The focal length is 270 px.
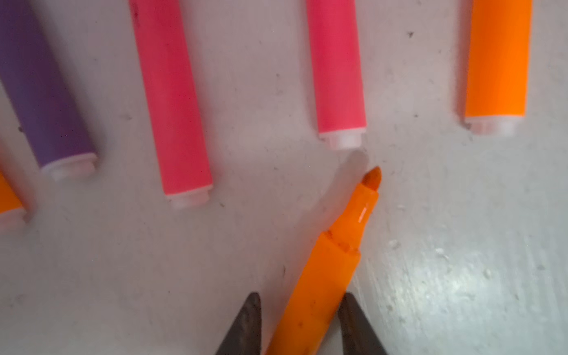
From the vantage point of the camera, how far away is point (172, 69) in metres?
0.09

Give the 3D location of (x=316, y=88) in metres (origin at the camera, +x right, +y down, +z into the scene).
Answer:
(0.010, -0.026, 0.083)

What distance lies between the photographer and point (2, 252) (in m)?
0.12

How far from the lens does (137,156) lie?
4.06 inches

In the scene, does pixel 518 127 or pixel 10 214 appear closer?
pixel 518 127

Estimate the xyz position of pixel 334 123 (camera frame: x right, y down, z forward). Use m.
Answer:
(0.016, -0.016, 0.082)

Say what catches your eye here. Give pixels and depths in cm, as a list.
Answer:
- uncapped orange pen (316,296): 8.5 cm

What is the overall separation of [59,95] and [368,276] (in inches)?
4.82

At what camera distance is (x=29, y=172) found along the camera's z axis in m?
0.11

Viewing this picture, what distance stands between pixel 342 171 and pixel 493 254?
0.06 metres

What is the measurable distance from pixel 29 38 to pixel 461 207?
15.7 centimetres

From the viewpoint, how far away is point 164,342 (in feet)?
0.36

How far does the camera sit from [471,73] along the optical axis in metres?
0.08

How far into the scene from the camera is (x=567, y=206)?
0.284ft

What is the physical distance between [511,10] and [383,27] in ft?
0.12

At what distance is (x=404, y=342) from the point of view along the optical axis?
0.10 meters

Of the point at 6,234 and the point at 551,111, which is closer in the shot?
the point at 551,111
